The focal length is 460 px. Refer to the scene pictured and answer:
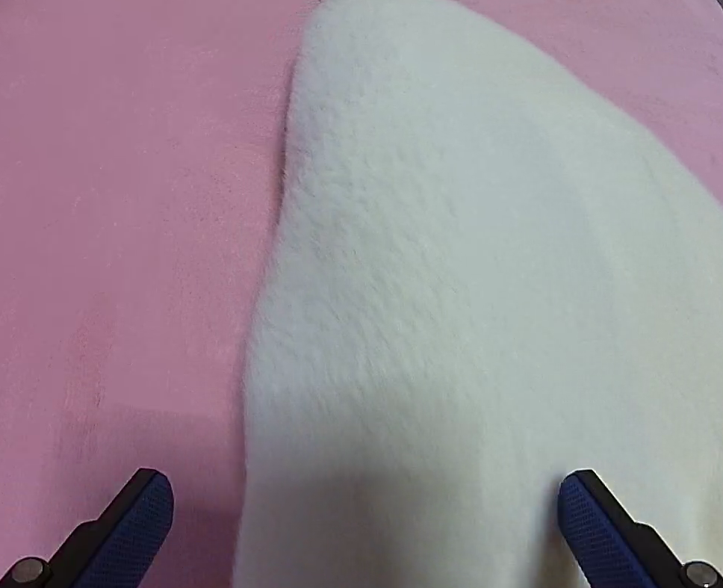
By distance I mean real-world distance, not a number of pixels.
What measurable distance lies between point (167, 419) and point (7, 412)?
0.089 meters

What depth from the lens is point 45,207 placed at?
207mm

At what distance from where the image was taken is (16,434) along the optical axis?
170mm

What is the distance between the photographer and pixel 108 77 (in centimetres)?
23.9

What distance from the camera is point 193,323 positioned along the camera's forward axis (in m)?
0.207

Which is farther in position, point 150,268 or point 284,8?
point 284,8

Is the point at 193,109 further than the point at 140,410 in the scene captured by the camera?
Yes

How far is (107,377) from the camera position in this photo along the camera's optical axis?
0.190m

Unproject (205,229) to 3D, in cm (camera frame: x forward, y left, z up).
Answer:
(22.2, 7.8, 3.3)

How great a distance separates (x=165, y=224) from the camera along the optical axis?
0.218 metres

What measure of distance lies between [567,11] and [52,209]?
0.469m

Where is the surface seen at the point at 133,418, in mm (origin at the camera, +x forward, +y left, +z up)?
(188, 106, -55)

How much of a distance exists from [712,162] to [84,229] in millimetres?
516

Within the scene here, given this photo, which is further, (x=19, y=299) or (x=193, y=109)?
(x=193, y=109)

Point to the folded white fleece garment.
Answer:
(482,300)

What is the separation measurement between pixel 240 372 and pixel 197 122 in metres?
0.146

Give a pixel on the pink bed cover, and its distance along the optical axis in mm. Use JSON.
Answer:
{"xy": [27, 255], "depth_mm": 197}

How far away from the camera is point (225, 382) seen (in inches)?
7.95

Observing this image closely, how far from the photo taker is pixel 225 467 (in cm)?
19.0
